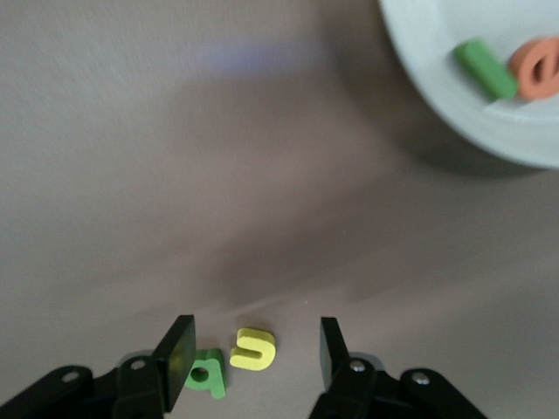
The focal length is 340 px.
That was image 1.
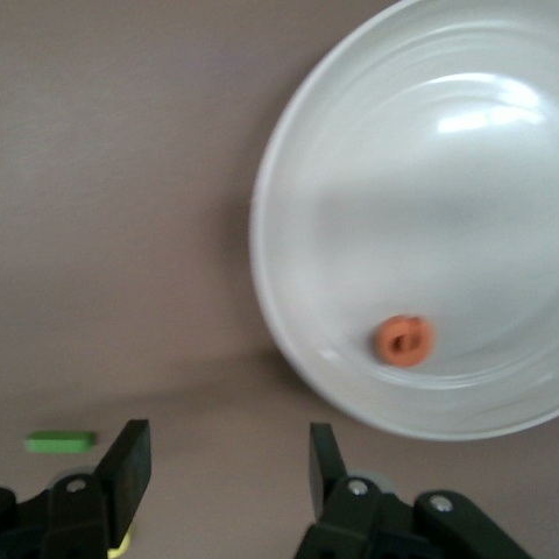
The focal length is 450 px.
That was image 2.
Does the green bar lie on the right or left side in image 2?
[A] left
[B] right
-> [A] left
